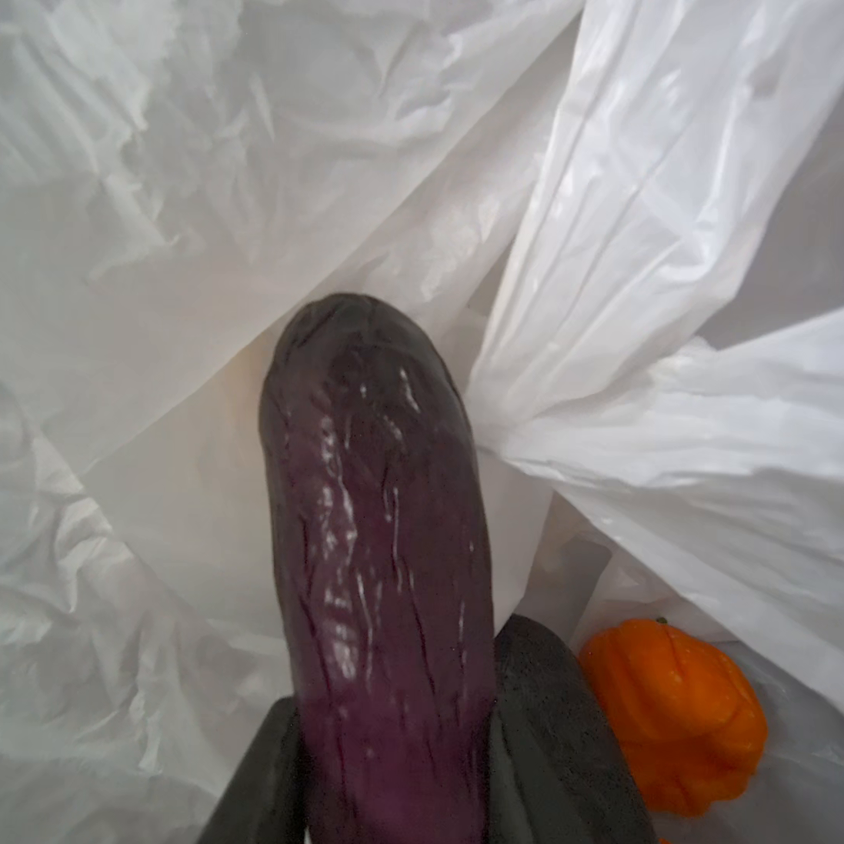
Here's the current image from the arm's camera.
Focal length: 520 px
Distance, please: fingertips to the orange pumpkin located at (673, 694). Roughly is fine.
Answer:
166 millimeters
The dark purple eggplant located at (365, 428): how far in front of the fingers, along the direction the hand points? Roughly is fine.
Answer:
8 millimeters
With depth held fixed, what translation aligns the gripper with the dark purple eggplant located at (365, 428)? Roughly is fine.
Answer:
3 millimeters left, then 55 millimeters up
